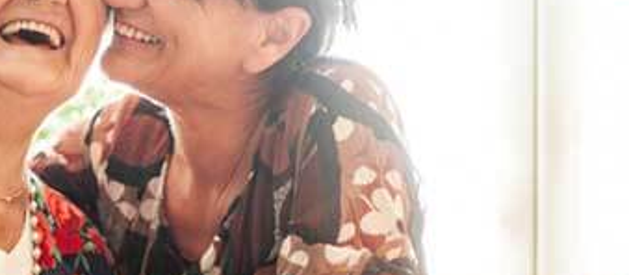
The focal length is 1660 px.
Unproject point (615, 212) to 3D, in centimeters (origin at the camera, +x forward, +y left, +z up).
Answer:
(392, -69, -17)

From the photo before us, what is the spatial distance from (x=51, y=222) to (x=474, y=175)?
2.33 metres

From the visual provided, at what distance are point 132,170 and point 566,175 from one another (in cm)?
220

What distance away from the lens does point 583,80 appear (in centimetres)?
399

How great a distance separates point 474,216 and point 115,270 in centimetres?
220

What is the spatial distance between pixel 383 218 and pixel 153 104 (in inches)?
17.2

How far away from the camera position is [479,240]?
13.0 ft

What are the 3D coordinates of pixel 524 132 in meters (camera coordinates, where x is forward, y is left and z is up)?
(4.03, -0.50, 0.01)

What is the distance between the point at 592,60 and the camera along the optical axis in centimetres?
398

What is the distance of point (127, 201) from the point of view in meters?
1.92

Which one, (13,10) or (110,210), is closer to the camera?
(13,10)

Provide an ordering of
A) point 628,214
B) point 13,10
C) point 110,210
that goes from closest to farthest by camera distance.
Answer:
point 13,10 → point 110,210 → point 628,214

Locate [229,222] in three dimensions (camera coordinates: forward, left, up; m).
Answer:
(1.83, 0.09, -0.09)

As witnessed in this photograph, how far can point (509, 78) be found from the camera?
4.03m

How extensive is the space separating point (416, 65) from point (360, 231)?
2309mm

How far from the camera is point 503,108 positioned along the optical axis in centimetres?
402

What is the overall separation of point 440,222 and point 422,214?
212 cm

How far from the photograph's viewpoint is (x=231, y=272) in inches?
71.2

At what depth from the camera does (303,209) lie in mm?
1752

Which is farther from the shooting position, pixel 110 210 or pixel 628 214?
pixel 628 214

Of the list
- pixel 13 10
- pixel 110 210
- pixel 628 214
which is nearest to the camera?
pixel 13 10

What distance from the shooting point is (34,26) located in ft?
5.34
